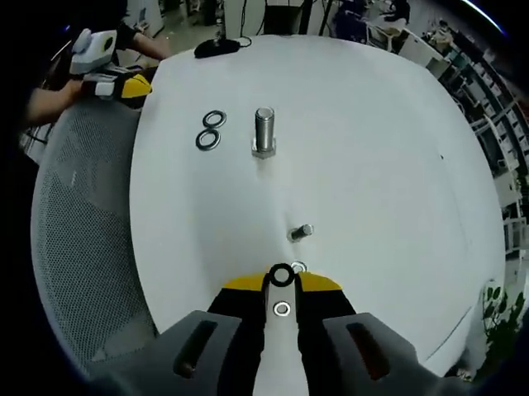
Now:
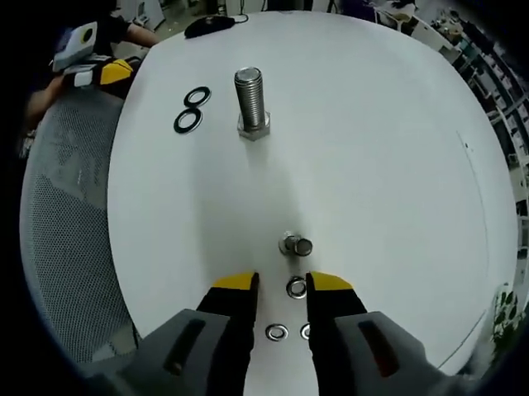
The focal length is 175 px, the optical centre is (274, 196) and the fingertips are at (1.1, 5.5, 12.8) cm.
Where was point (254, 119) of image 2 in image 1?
[265, 143]
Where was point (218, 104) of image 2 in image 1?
[233, 126]
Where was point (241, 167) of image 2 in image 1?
[254, 179]
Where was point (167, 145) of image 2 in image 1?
[190, 160]
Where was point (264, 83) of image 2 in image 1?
[274, 118]
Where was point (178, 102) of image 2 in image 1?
[196, 122]
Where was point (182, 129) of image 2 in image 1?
[203, 147]
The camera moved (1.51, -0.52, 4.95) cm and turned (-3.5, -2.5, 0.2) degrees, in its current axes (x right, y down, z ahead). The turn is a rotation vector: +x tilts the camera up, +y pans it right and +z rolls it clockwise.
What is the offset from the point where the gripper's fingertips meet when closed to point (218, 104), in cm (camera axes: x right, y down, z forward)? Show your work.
Same point in image 1: (233, 126)
Lens distortion: too large to triangulate
Estimated depth ≈ 16.8 cm
Right of the camera ≈ -6.3 cm
Down from the camera ≈ -10.4 cm
Offset = (right, down, depth) − fingertips = (-6.3, -10.4, 16.8) − (1.1, 5.5, 12.8) = (-7.4, -15.9, 4.0) cm
Is that point where the fingertips would close? no
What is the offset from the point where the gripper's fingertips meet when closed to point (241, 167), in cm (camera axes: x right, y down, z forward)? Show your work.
Same point in image 1: (254, 179)
Lens distortion: small
Without the rotation = (254, 179) rotated by (3.5, 2.5, -0.2) degrees = (262, 168)
Shift in x = 262 − 241 = 21 px
Pixels from centre = 262 − 274 = -12 px
Depth = (focal length × move right − pixels from centre × move ahead) / shift = (175 × 1.51 − (-12) × 4.95) / 21 = (264.25 − (-59.4)) / 21 = 323.65 / 21 = 15.4 cm
Right of the camera ≈ -3.0 cm
Down from the camera ≈ -2.7 cm
Offset = (right, down, depth) − fingertips = (-3.0, -2.7, 15.4) − (1.1, 5.5, 12.8) = (-4.1, -8.2, 2.6) cm
Is that point where the fingertips would close? no
